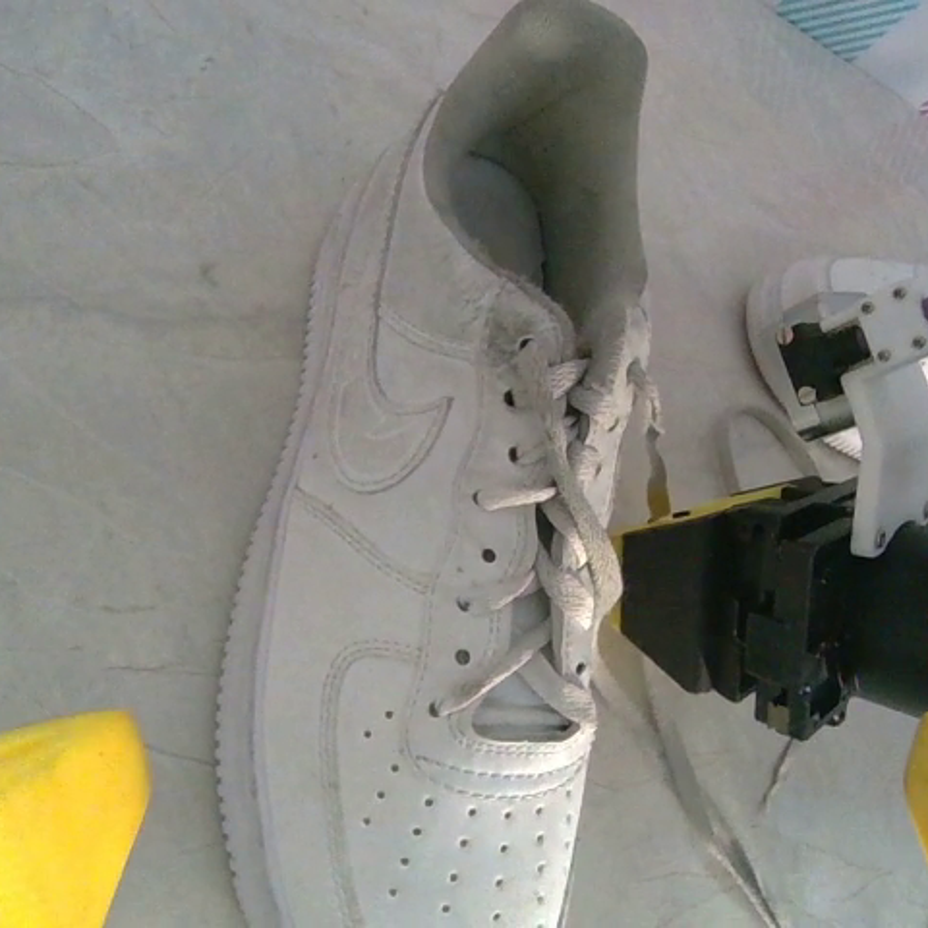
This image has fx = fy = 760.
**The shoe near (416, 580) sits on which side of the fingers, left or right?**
left

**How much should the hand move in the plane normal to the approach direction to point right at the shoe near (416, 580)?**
left by 2.7 cm, down by 3.7 cm

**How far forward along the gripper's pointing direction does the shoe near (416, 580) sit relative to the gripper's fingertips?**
roughly 9.1 cm

